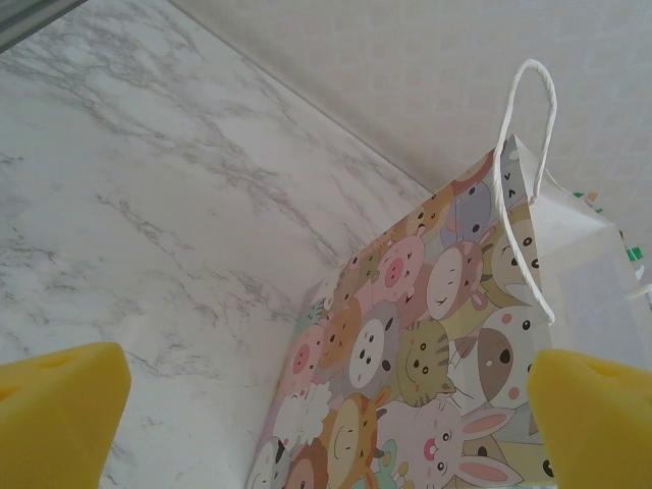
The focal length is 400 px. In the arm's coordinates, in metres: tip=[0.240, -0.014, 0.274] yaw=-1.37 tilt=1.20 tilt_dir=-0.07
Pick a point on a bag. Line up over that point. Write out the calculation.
Bag: pixel (401, 392)
Going straight down, the gripper lands at: (114, 459)
Error right in the picture ≈ 0.114 m
Error up in the picture ≈ 0.029 m
Picture right, in the arm's axes = (cos(yaw), sin(yaw)) = (cos(-1.37), sin(-1.37)) = (0.199, -0.980)
Picture up, in the arm's axes = (-sin(yaw), cos(yaw)) = (0.980, 0.199)
Move = error right · picture right + error up · picture up = 0.114 · (0.199, -0.980) + 0.029 · (0.980, 0.199) = (0.051, -0.106) m
New position = tip + move = (0.240, -0.014) + (0.051, -0.106) = (0.291, -0.120) m
Distance to move = √(0.051² + (-0.106)²) = 0.118 m
Lined up to begin with (within 0.02 m)? 0.118 ≥ 0.02, so no
